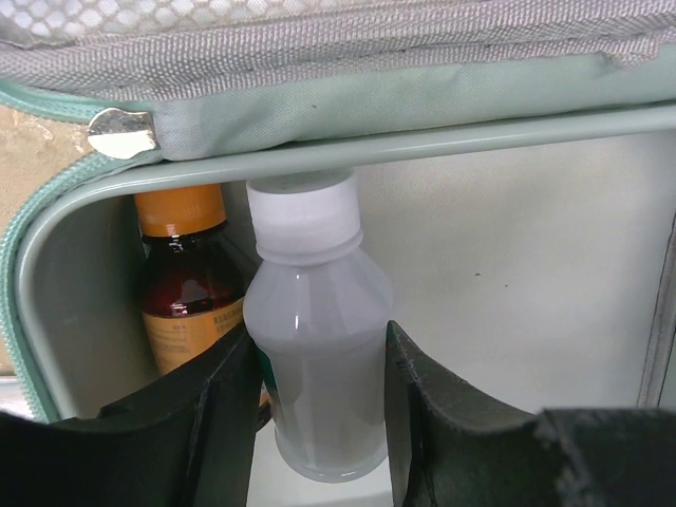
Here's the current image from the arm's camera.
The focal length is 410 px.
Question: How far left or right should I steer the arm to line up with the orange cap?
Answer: Left by 4.5 cm

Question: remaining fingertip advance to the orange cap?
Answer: Approx. 1.8 cm

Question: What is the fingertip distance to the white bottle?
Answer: Approx. 3.7 cm

